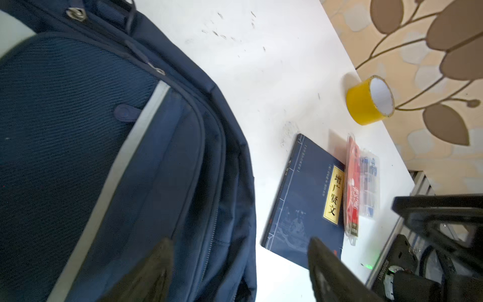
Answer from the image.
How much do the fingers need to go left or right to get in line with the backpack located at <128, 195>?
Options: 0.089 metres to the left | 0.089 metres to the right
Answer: 0.089 metres to the left
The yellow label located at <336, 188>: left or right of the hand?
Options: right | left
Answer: right
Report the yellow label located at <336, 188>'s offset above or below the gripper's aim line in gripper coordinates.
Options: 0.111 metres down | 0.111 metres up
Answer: 0.111 metres down
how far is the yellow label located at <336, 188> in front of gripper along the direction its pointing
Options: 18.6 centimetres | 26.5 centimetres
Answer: 18.6 centimetres
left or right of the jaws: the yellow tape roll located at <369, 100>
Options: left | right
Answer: right
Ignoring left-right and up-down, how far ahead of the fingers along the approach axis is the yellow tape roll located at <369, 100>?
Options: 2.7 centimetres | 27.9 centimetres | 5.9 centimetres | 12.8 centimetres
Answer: 27.9 centimetres
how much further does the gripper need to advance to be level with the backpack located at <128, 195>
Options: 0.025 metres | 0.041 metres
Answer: 0.041 metres
